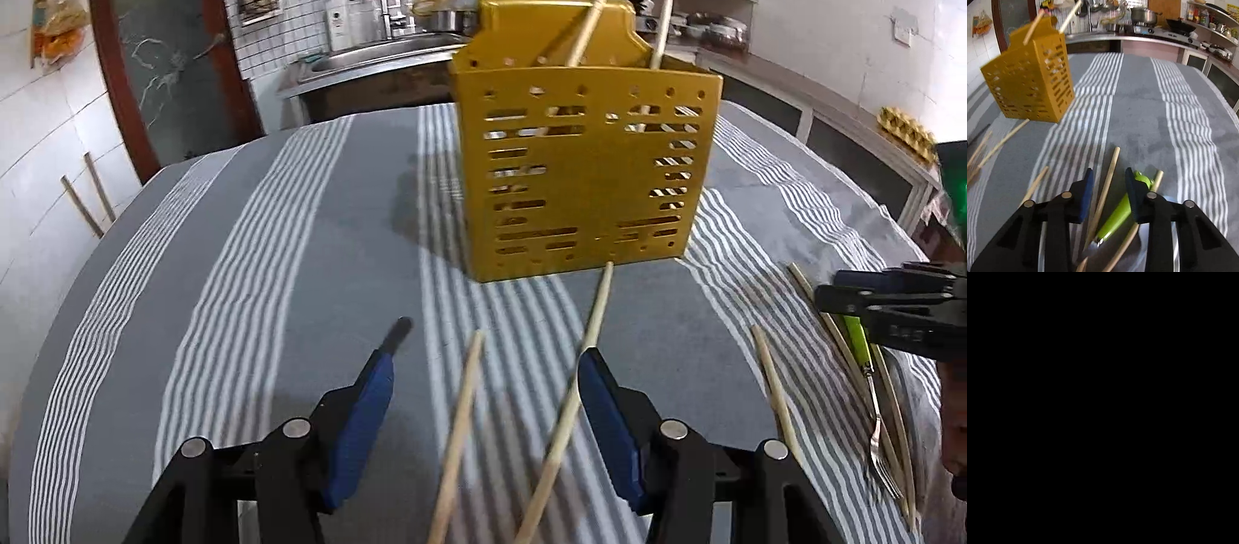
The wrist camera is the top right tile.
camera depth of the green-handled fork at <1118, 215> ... 105 mm
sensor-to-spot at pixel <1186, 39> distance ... 723 mm
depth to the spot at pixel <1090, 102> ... 218 mm
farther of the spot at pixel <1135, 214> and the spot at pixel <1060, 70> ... The spot at pixel <1060, 70>
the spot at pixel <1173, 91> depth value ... 233 mm
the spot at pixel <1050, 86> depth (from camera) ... 155 mm
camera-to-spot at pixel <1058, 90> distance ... 174 mm
